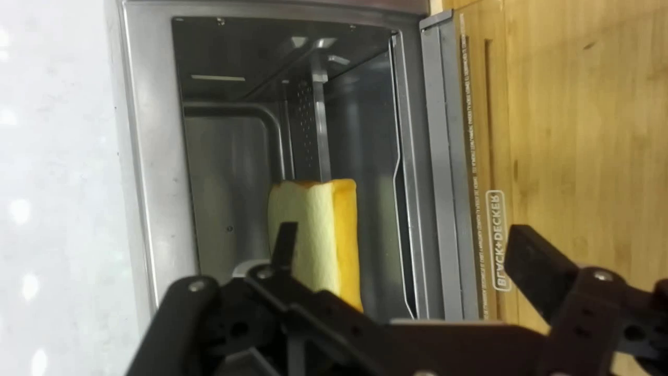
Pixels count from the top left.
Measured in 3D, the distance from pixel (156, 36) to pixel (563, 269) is 21.6 cm.
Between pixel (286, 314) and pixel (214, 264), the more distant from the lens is pixel (214, 264).
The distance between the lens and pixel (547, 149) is 26.8 cm.
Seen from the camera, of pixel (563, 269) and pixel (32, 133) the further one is pixel (32, 133).
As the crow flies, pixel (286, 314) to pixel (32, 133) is 43.4 cm.
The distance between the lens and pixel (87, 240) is 42.1 cm.
